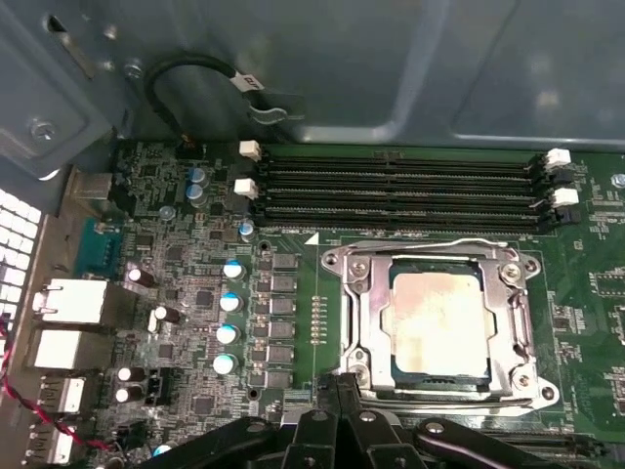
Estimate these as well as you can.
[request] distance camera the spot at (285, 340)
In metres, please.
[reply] 0.172 m.
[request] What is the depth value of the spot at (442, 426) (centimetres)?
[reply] 10.6 cm.
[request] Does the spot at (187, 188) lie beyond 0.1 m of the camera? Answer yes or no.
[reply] Yes.
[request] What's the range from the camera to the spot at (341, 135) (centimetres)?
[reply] 20.2 cm.
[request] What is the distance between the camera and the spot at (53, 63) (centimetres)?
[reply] 12.0 cm.
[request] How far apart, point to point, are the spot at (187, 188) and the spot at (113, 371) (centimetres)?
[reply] 8.9 cm.
